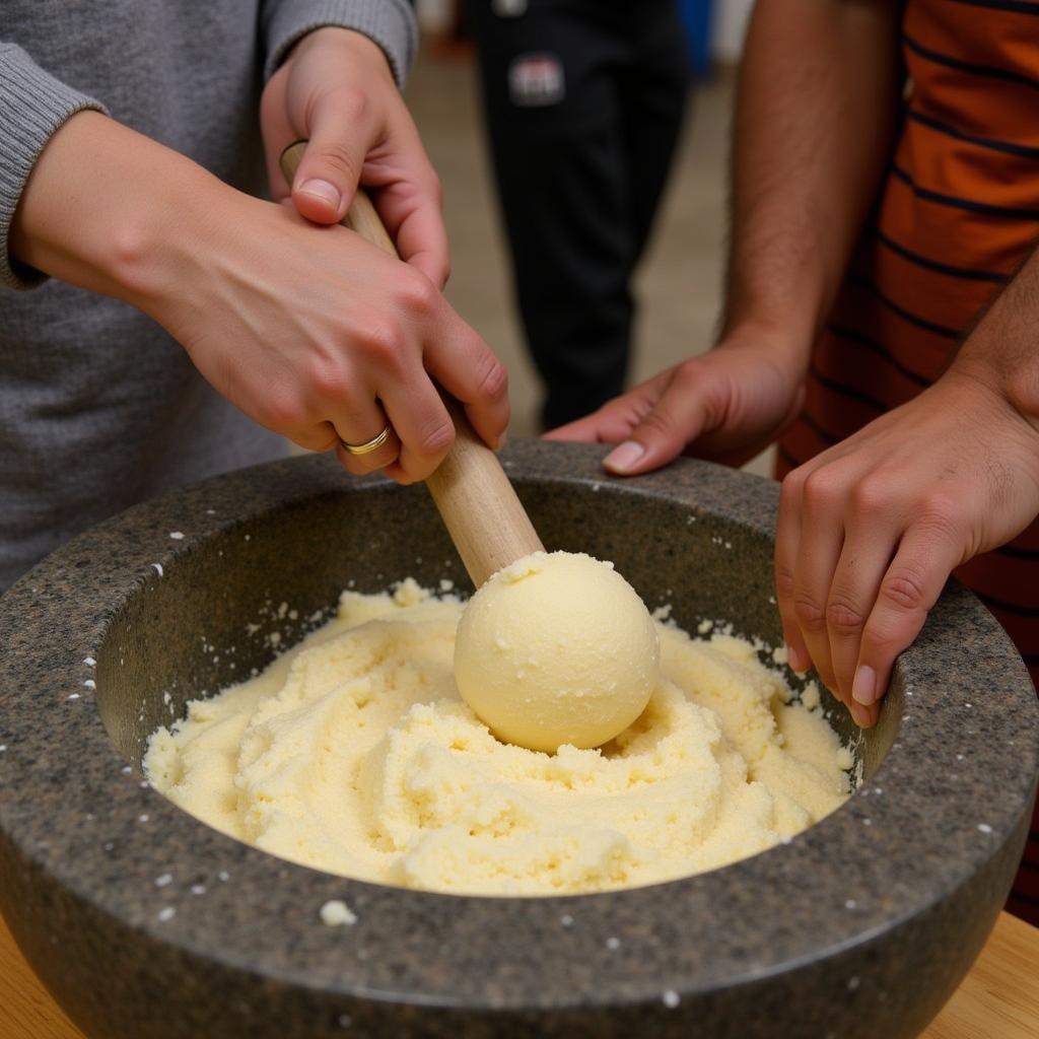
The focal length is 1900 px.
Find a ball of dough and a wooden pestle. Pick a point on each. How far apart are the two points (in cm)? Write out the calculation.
Ball of dough: pixel (556, 651), depth ≈ 78.2 cm
Wooden pestle: pixel (466, 462), depth ≈ 84.2 cm
Offset in the image plane ≈ 8.9 cm
Depth offset = 84.2 − 78.2 = 6.0 cm
Straight-line distance = √(offset in the image plane² + depth offset²) = √(8.9² + 6.0²) = 10.7 cm
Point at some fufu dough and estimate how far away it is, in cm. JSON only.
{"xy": [477, 793], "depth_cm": 72.8}
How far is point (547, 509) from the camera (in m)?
0.916
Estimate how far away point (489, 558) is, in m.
0.827
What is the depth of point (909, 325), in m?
1.018
